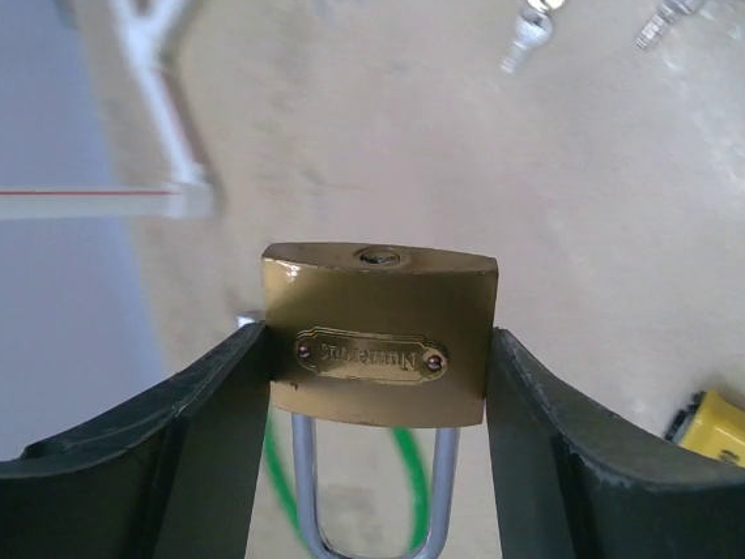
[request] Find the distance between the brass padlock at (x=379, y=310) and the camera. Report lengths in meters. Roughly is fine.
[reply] Depth: 0.13 meters.
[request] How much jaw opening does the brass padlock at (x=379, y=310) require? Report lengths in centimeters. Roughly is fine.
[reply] That'd be about 5 centimeters.
